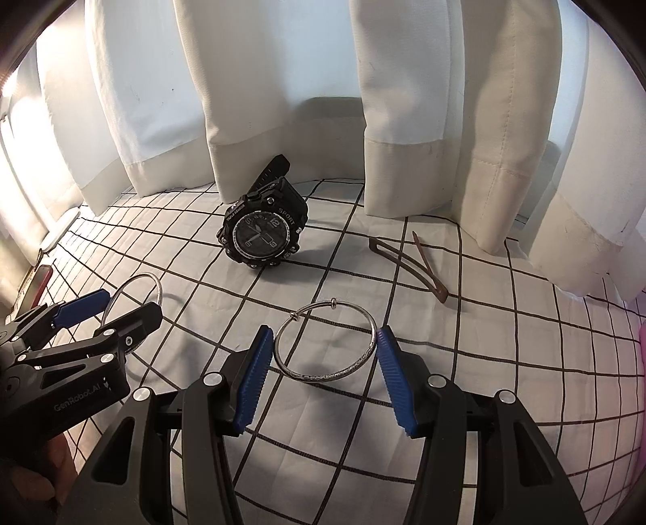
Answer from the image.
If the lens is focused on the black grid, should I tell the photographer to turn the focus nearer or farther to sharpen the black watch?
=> Nearer
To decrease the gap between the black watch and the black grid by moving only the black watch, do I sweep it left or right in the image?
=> Left
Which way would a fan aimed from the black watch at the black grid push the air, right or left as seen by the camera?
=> Left
